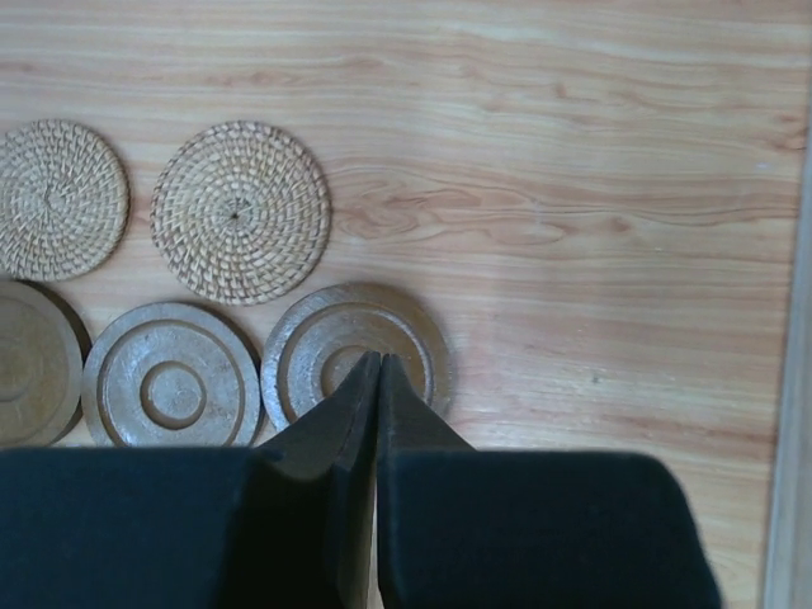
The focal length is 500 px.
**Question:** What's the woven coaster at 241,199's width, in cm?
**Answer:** 11.0 cm

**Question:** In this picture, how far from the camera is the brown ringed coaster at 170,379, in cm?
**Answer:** 29.7 cm

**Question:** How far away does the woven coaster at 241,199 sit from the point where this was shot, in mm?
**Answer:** 291 mm

